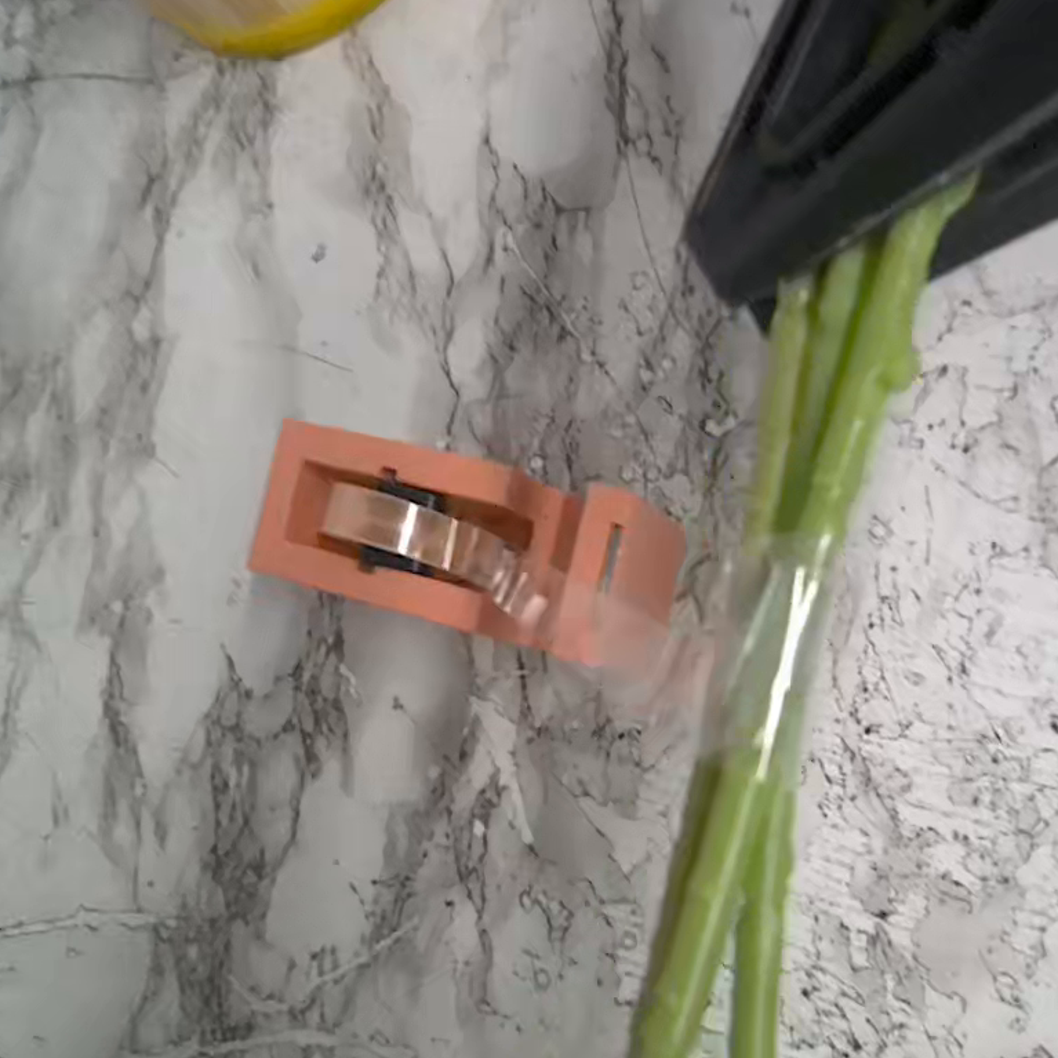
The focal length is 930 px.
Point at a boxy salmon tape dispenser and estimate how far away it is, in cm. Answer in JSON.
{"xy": [294, 522], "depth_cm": 26.2}
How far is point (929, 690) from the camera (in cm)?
25.4
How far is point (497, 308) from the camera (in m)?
0.308
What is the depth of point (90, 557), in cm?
35.0
